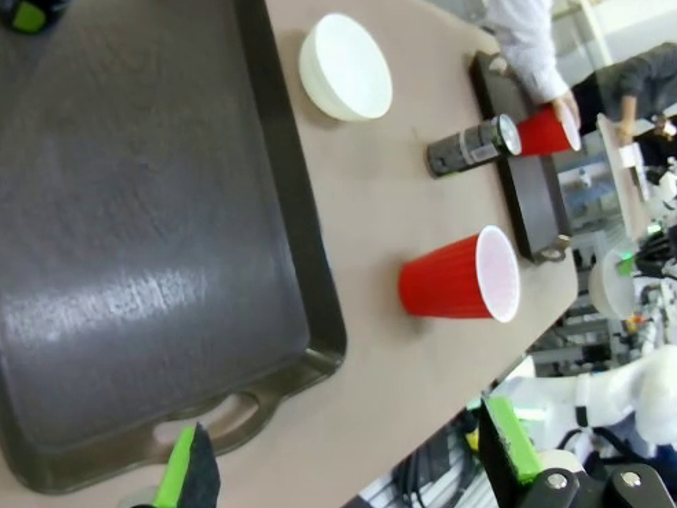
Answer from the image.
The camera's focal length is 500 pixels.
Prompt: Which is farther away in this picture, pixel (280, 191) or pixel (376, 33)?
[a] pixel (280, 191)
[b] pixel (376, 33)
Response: b

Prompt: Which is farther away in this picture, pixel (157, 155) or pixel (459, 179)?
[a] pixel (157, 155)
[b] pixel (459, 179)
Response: b

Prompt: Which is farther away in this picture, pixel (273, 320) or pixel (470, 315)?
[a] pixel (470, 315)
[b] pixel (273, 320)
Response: a

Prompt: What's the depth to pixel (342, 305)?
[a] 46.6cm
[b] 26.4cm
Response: a

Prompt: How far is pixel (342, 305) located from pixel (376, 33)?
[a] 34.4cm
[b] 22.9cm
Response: a

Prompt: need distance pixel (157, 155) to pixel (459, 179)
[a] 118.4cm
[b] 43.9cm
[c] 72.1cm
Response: b

